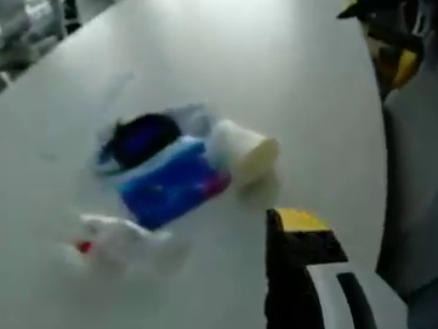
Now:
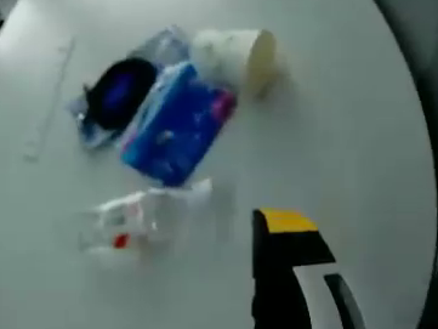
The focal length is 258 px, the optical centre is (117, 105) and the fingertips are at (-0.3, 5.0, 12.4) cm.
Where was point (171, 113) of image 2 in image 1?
[171, 173]
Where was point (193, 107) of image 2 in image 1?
[191, 175]
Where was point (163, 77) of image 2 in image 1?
[179, 142]
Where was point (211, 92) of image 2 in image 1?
[210, 170]
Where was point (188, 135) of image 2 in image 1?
[175, 195]
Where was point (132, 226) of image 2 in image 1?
[99, 240]
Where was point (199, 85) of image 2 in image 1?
[204, 160]
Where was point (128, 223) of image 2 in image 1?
[96, 237]
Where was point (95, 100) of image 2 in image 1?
[120, 135]
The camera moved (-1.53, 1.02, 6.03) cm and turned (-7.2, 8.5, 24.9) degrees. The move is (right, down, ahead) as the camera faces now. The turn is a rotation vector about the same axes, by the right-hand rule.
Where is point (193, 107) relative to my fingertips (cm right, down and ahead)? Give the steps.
Same point in image 1: (191, 175)
Lens distortion: too large to triangulate
Depth ≈ 27.1 cm
Right of the camera ≈ 8.3 cm
Down from the camera ≈ 0.2 cm
Offset = (right, down, depth) − fingertips = (8.3, 0.2, 27.1) − (-0.3, 5.0, 12.4) = (8.6, -4.8, 14.7) cm
If I closed now, would that point be between the fingertips? no
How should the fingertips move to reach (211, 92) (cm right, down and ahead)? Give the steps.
Same point in image 1: (210, 170)
Lens distortion: too large to triangulate
Depth ≈ 26.7 cm
Right of the camera ≈ 10.3 cm
Down from the camera ≈ -1.4 cm
Offset = (right, down, depth) − fingertips = (10.3, -1.4, 26.7) − (-0.3, 5.0, 12.4) = (10.6, -6.4, 14.3) cm
If I closed now, would that point be between the fingertips? no
